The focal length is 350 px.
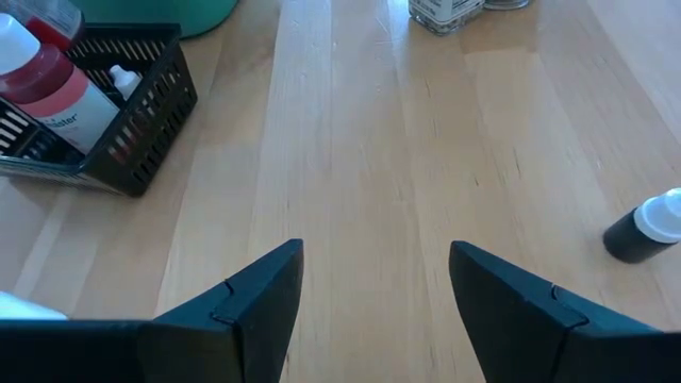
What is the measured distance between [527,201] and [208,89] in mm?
232

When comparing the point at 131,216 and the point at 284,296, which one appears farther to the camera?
the point at 131,216

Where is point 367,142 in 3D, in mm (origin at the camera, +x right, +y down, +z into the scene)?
(15, -33, 214)

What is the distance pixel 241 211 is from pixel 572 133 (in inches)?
7.74

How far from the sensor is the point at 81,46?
0.24 metres

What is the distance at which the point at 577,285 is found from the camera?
0.15 m

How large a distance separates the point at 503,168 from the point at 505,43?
10.8 cm

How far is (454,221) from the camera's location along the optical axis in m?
0.18

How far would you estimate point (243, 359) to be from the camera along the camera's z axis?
0.06m

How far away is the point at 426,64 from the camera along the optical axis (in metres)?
0.24

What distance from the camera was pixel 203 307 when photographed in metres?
0.06

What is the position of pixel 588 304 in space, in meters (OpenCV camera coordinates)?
(0.047, 0.021, 0.066)

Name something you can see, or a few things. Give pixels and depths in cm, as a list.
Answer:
- small dropper bottle (647, 226): 13.6 cm

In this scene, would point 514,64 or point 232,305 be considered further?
point 514,64

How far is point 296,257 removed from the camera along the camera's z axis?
0.09 m

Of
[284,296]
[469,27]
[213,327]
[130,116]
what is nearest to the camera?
[213,327]

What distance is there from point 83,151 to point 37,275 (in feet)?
0.25

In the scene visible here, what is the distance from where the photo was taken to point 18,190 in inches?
9.37
